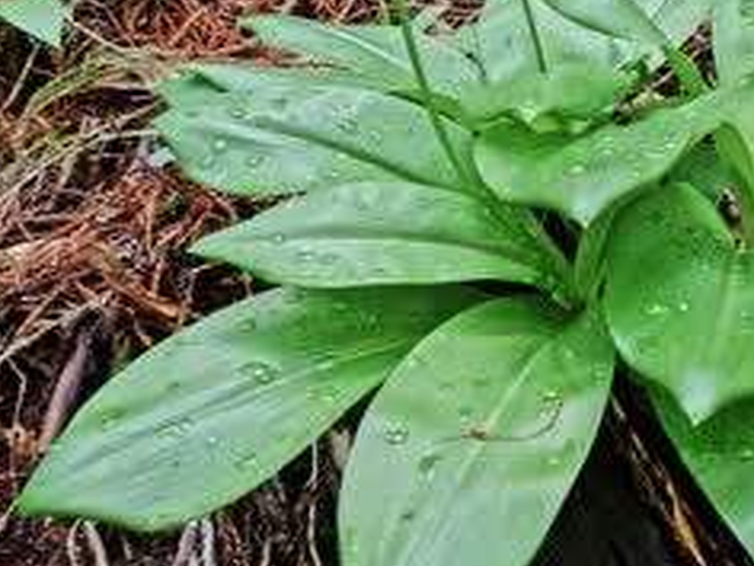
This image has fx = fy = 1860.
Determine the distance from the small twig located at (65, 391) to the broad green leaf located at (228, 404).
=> 12.2 centimetres
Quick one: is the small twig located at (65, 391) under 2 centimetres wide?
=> Yes
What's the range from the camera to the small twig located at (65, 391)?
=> 76.5 centimetres
